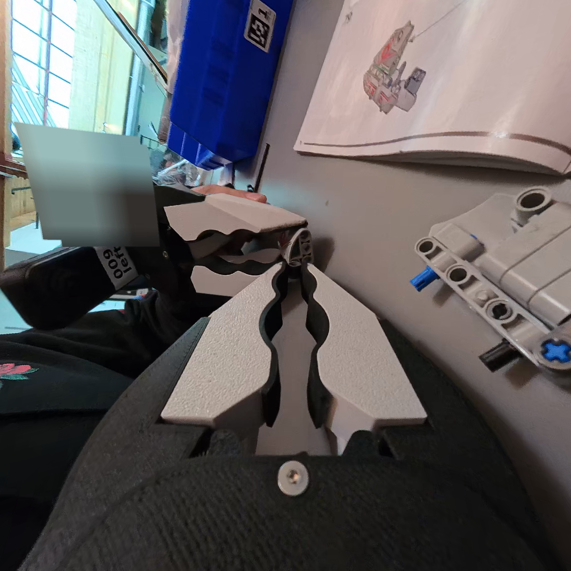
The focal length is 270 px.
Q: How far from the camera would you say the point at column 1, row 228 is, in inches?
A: about 164.3 inches
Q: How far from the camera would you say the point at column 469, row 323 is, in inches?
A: about 3.4 inches
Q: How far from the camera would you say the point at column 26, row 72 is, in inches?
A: about 169.8 inches
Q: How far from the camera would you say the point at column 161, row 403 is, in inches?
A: about 2.6 inches
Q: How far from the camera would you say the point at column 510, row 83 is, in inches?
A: about 2.9 inches
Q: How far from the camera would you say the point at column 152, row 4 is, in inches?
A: about 181.6 inches
